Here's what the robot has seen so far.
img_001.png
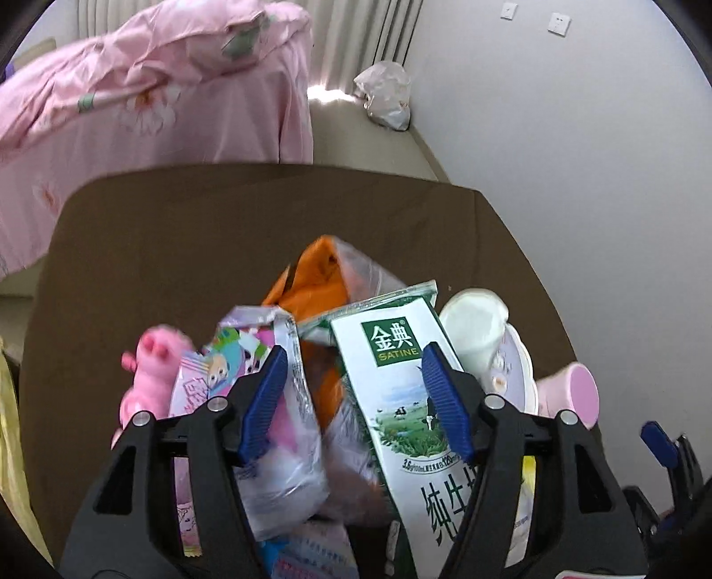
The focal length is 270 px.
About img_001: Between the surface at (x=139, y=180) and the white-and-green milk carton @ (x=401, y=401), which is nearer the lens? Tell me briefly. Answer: The white-and-green milk carton @ (x=401, y=401) is closest.
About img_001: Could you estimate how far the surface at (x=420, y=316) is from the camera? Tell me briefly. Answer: Estimated at 12.3 centimetres.
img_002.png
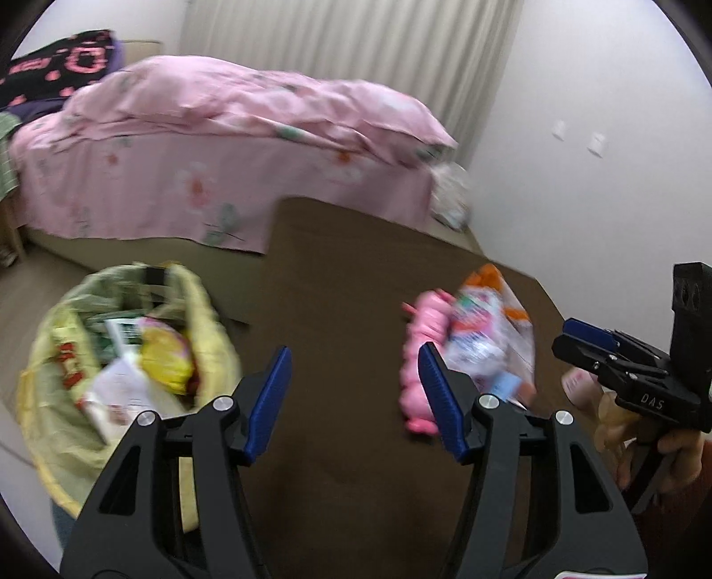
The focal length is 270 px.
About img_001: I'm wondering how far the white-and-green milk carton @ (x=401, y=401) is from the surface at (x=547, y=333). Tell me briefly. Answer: Approximately 23.5 centimetres.
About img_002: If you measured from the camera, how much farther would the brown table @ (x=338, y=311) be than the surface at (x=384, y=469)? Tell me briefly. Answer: The brown table @ (x=338, y=311) is 9.6 centimetres farther back.
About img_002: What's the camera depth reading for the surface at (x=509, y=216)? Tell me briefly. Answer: It's 131.6 centimetres away.
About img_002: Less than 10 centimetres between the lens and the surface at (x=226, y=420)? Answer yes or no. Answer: yes
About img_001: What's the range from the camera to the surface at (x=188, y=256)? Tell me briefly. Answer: Maybe 17.5 centimetres.
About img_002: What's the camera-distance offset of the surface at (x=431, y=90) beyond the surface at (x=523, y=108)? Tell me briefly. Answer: Something like 49.2 centimetres.
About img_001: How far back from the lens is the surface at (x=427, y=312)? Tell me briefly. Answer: It's 12.4 centimetres away.
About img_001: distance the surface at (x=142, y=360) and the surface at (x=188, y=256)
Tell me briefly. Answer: About 9.5 centimetres, straight-line.
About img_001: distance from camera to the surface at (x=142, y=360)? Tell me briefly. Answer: Close to 10.2 centimetres.
